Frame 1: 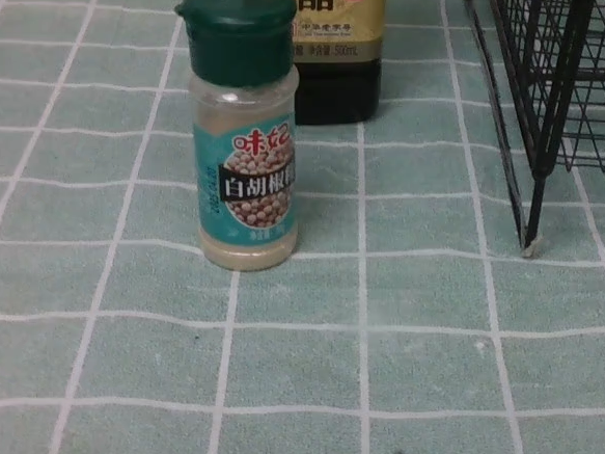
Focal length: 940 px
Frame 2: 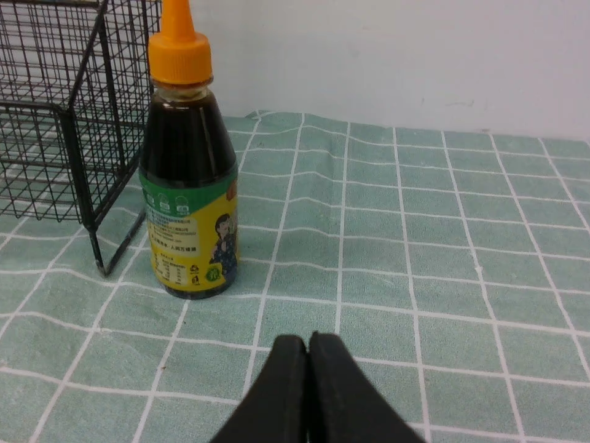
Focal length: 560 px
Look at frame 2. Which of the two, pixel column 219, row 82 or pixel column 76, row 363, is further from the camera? My answer is pixel column 219, row 82.
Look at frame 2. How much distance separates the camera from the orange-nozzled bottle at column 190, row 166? I'd estimate 0.305 m.
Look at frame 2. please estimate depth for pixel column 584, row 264 Pixel column 584, row 264 sits about 0.412 m away.
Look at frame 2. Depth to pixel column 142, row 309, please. Roughly 0.351 m.
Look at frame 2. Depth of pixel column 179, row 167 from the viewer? I'd estimate 0.304 m.
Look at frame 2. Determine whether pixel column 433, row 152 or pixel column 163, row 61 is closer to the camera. The nearer one is pixel column 163, row 61.
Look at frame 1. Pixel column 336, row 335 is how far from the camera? Somewhere near 0.324 m.
